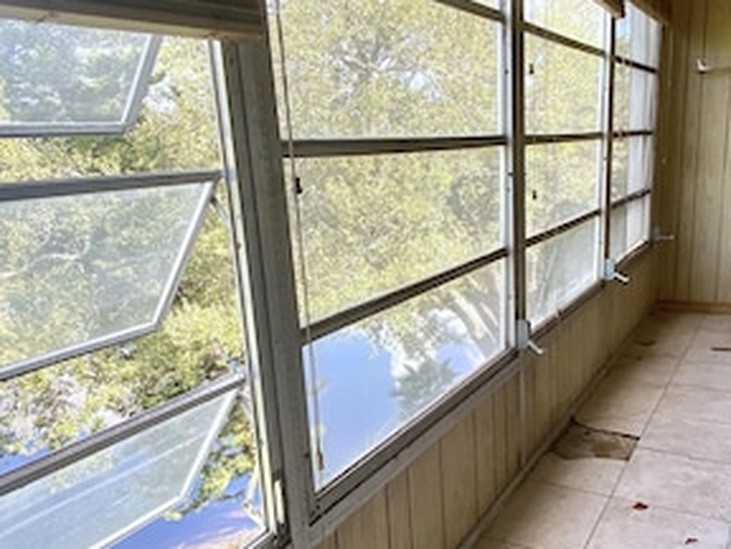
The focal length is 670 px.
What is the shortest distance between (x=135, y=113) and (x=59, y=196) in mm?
197

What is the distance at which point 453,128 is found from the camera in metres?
1.98

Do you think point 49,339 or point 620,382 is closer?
point 49,339

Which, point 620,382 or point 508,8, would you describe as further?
point 620,382

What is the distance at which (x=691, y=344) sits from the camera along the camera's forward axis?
3.98 m

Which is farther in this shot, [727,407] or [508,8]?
[727,407]

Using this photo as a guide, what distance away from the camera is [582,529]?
2.20 meters

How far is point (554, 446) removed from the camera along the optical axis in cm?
282

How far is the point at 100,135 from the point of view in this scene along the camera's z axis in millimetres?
1110

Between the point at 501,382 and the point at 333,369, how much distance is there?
0.95 metres

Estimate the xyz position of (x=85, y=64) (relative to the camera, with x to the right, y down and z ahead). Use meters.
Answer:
(-0.40, -0.31, 1.08)

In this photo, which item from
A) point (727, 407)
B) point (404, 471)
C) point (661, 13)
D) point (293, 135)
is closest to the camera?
point (293, 135)

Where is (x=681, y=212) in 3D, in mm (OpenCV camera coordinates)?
(2379, -463, 4704)

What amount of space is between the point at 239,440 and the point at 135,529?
240mm

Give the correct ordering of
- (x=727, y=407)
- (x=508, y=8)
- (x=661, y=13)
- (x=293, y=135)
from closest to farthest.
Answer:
(x=293, y=135)
(x=508, y=8)
(x=727, y=407)
(x=661, y=13)

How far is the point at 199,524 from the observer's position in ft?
4.24

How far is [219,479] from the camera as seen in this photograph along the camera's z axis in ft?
4.36

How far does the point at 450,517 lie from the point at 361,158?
1168 millimetres

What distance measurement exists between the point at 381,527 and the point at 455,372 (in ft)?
1.88

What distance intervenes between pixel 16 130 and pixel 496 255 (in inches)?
62.1

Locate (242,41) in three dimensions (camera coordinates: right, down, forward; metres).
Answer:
(-0.20, -0.40, 1.20)

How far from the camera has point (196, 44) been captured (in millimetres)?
1211

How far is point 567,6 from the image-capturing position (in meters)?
2.86
